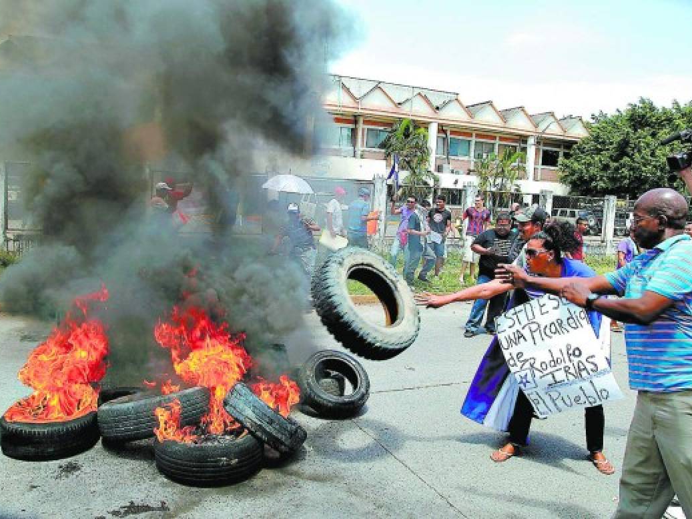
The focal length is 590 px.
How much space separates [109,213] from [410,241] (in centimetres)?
764

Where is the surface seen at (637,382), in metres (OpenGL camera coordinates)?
(1.57, -0.66, -3.21)

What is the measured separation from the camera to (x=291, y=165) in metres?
8.24

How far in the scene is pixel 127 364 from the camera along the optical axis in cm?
569

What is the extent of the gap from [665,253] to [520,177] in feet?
125

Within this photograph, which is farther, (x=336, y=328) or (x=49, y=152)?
(x=49, y=152)

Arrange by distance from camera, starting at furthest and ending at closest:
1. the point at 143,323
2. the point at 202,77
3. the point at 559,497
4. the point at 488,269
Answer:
the point at 488,269, the point at 202,77, the point at 143,323, the point at 559,497

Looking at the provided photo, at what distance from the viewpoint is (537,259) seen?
468 centimetres

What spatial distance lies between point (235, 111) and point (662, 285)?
17.6 feet

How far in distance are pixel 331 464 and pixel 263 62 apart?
4909 millimetres

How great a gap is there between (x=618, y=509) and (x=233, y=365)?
10.0 feet

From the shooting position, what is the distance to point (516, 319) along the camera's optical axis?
4691 mm

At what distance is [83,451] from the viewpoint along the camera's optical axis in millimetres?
4529

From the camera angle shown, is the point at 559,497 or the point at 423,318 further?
the point at 423,318

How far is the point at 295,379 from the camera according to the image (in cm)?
555

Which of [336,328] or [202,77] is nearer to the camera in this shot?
[336,328]

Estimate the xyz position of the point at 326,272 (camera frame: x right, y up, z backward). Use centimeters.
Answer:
(-15, -10, -461)

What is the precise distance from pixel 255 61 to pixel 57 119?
2.39m

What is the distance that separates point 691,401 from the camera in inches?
117

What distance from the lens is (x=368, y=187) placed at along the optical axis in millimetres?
18485

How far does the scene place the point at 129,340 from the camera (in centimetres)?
569

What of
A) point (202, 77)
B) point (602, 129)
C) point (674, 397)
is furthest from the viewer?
point (602, 129)

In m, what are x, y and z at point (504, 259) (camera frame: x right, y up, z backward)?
(2.49, 0.00, -9.31)
